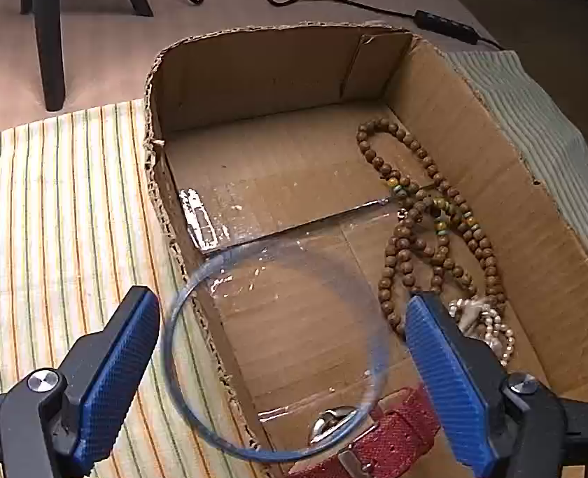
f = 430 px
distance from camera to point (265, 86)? Looks like 0.226 metres.
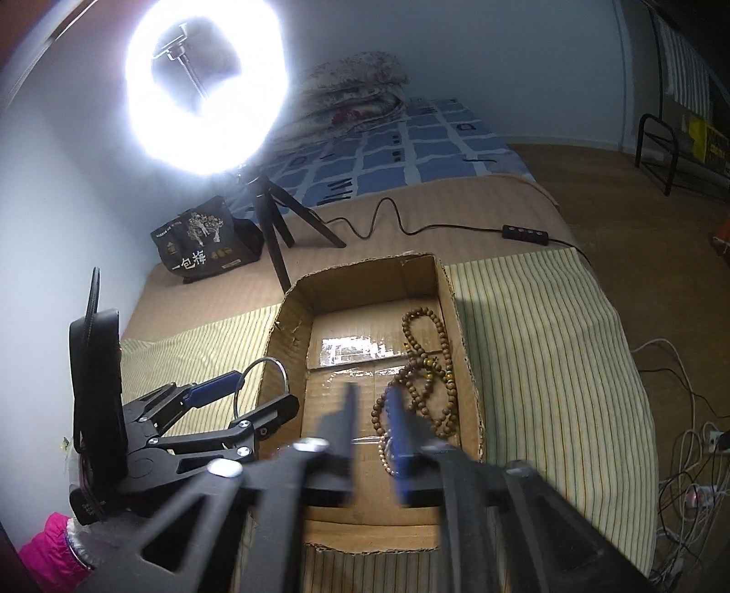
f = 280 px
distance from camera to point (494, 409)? Looks like 0.213 metres.
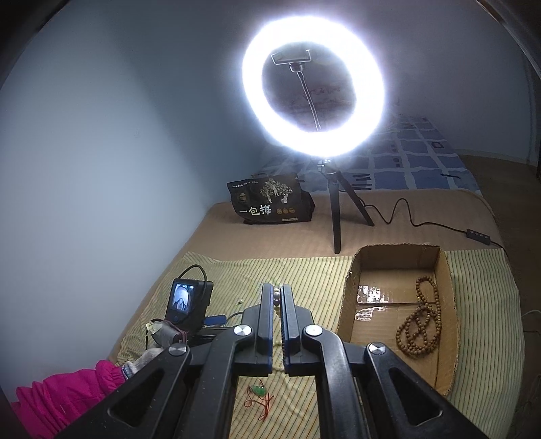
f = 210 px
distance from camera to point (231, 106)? Looks like 0.907 metres.
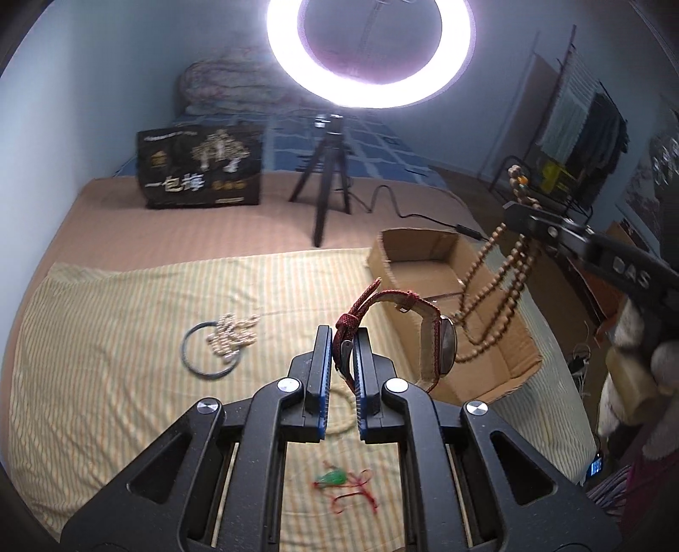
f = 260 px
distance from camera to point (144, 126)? Looks like 0.565 metres.
